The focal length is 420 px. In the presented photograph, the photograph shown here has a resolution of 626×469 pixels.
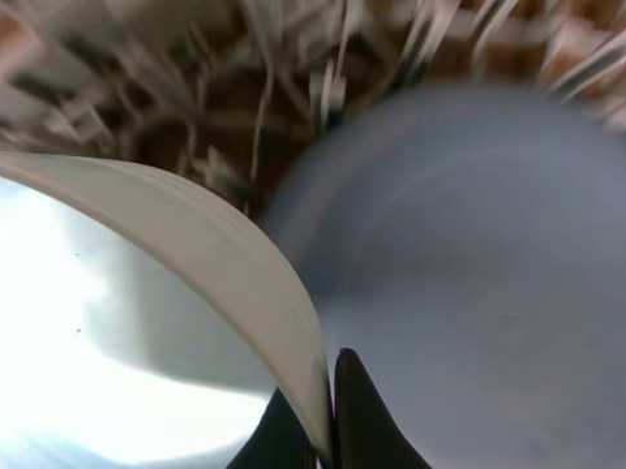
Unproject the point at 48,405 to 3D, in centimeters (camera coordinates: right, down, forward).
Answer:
(-7.6, 4.9, 12.3)

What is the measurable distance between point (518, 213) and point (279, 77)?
0.152 meters

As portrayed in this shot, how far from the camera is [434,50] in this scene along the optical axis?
9.21 inches

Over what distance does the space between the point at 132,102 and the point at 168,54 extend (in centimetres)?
3.4

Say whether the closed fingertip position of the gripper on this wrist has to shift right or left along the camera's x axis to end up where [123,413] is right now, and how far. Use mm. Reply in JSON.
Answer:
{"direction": "left", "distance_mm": 59}

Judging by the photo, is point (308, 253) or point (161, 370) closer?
point (161, 370)

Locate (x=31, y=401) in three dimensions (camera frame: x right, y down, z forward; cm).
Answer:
(-8.0, 4.8, 12.2)

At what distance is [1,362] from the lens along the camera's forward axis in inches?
4.70

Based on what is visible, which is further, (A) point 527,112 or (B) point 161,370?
(A) point 527,112

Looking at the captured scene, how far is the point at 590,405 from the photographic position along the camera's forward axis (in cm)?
14.7

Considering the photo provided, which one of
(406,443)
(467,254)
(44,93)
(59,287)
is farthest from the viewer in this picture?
(44,93)

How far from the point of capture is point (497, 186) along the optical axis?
0.147 metres

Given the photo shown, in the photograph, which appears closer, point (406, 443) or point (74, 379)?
point (406, 443)

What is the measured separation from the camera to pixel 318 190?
0.514 ft

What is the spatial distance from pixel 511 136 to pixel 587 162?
29mm

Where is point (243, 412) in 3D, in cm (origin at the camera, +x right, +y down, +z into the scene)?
(-2.0, 5.2, 12.4)

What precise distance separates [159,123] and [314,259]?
0.474 ft

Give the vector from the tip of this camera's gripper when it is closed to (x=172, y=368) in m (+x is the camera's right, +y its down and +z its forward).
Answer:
(-0.044, 0.004, 0.029)

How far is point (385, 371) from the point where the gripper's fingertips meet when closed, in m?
0.059

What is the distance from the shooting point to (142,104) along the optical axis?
242mm

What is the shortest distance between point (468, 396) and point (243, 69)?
20.0 centimetres

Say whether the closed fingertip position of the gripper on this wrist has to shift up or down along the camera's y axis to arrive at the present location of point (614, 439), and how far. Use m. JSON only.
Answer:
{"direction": "down", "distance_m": 0.040}

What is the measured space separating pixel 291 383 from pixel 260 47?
211 millimetres

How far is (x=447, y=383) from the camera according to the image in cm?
14.7

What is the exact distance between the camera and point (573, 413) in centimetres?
14.7

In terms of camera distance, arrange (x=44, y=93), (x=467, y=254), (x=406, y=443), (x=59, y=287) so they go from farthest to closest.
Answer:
(x=44, y=93) > (x=467, y=254) > (x=59, y=287) > (x=406, y=443)

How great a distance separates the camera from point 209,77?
9.43 inches
